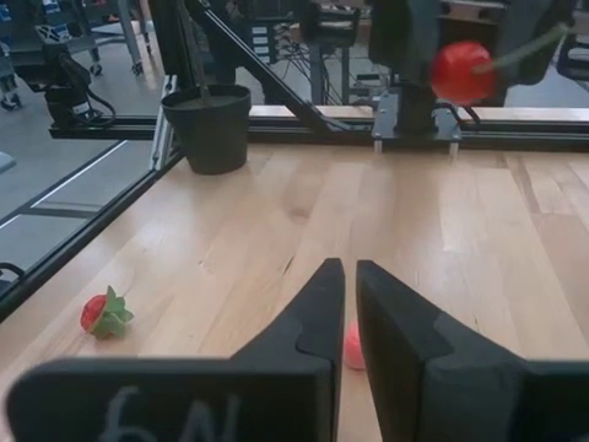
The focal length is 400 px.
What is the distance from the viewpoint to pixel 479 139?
0.560 meters

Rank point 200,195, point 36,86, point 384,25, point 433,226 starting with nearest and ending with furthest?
1. point 384,25
2. point 433,226
3. point 200,195
4. point 36,86

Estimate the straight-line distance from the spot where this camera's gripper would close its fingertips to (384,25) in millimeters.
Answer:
153

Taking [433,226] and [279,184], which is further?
[279,184]

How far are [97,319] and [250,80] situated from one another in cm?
40.9

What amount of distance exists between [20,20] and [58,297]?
0.507 m

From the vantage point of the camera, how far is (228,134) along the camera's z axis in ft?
1.760

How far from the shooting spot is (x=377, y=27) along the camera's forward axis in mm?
204

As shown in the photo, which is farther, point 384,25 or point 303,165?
point 303,165

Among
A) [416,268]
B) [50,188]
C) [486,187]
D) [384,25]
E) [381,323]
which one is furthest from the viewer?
[50,188]

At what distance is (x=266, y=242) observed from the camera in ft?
1.390

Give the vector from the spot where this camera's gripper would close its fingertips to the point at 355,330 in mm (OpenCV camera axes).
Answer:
(28, 60, 173)

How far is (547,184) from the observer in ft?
1.535

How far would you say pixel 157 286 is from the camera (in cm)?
37.9

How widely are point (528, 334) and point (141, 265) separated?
1.163 feet

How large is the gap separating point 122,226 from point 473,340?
1.562 feet

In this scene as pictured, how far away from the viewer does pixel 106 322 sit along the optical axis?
315mm

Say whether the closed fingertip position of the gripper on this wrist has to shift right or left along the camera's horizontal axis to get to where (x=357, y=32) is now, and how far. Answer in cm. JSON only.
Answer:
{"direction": "right", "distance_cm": 2.2}

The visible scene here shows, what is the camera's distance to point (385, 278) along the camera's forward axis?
0.091 meters

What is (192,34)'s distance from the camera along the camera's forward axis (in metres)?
0.552

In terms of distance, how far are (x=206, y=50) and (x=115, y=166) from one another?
7.884 feet

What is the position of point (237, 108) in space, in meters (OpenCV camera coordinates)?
(-0.074, -0.148, 0.525)

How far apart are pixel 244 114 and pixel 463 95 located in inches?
16.65

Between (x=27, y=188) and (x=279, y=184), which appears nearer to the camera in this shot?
(x=279, y=184)

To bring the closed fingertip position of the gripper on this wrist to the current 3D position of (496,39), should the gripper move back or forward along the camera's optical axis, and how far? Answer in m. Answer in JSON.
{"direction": "forward", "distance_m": 0.063}

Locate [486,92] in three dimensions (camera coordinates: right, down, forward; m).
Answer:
(0.076, -0.051, 0.153)

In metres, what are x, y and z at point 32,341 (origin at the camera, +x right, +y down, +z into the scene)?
(-0.216, 0.100, 0.336)
